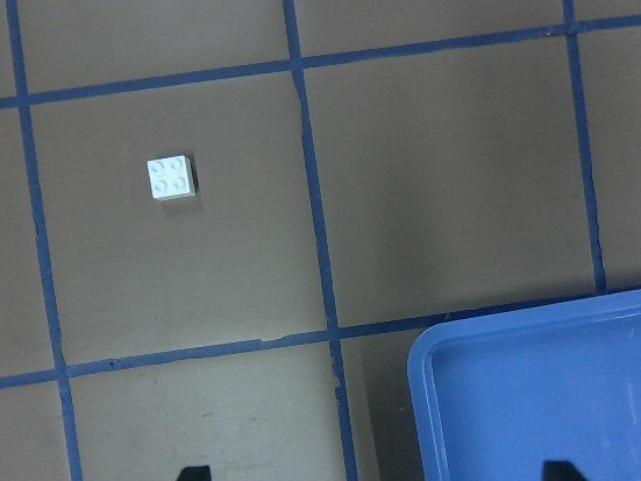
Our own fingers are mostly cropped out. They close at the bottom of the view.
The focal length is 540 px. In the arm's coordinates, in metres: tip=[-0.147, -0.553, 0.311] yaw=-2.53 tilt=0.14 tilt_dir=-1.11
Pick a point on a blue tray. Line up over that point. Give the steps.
Blue tray: at (588, 383)
Going straight down, the gripper lands at: (341, 357)
Gap right in the picture ≈ 0.217 m
Gap up in the picture ≈ -0.028 m
Picture right, in the arm's axes = (cos(yaw), sin(yaw)) = (cos(-2.53), sin(-2.53)) = (-0.819, -0.574)
Picture up, in the arm's axes = (-sin(yaw), cos(yaw)) = (0.574, -0.819)
Move = gap right × picture right + gap up × picture up = 0.217 × (-0.819, -0.574) + (-0.028) × (0.574, -0.819) = (-0.194, -0.102) m
New position = tip + move = (-0.147, -0.553) + (-0.194, -0.102) = (-0.341, -0.655) m
Length of the move = √((-0.194)² + (-0.102)²) = 0.219 m
Lined up to begin with (within 0.02 m)? 0.219 ≥ 0.02, so no
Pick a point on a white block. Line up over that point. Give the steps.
White block: at (171, 179)
Going straight down, the gripper lands at: (341, 357)
Gap right in the picture ≈ -0.140 m
Gap up in the picture ≈ 0.154 m
Picture right, in the arm's axes = (cos(yaw), sin(yaw)) = (cos(-2.53), sin(-2.53)) = (-0.819, -0.574)
Picture up, in the arm's axes = (-sin(yaw), cos(yaw)) = (0.574, -0.819)
Move = gap right × picture right + gap up × picture up = -0.140 × (-0.819, -0.574) + 0.154 × (0.574, -0.819) = (0.203, -0.046) m
New position = tip + move = (-0.147, -0.553) + (0.203, -0.046) = (0.056, -0.599) m
Length of the move = √(0.203² + (-0.046)²) = 0.208 m
Lined up to begin with (within 0.02 m)? 0.208 ≥ 0.02, so no
